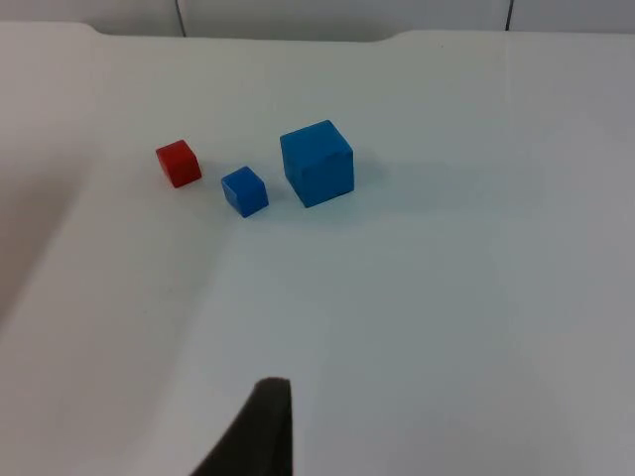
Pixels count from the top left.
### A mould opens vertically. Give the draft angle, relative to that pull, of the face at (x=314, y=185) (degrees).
~0 deg.

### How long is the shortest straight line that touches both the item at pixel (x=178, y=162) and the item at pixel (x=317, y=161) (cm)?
~8.3 centimeters.

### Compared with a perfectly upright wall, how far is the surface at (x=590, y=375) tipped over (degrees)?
~90 deg.

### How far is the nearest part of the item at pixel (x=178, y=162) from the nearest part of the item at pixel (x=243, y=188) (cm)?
~4.6 centimeters.

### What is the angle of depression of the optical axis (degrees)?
~48 deg.

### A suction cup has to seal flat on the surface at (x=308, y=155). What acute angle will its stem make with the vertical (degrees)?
~1 deg.

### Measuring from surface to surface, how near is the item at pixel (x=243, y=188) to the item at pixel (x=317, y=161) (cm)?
~2.3 centimeters.

